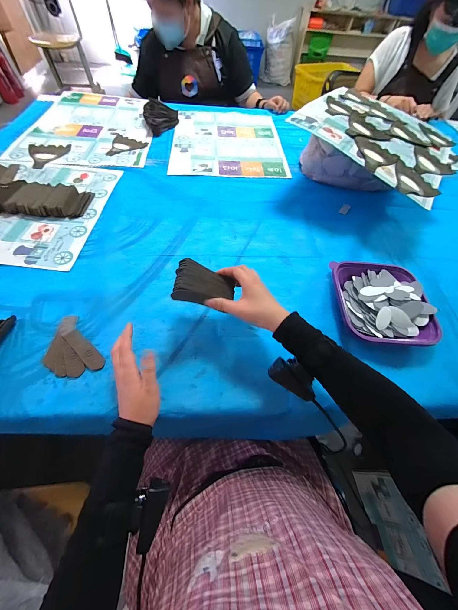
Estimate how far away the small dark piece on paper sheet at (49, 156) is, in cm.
69.4
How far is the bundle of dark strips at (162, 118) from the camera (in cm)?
80.8
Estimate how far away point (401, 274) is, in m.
0.438
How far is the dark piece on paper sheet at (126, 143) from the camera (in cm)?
76.9
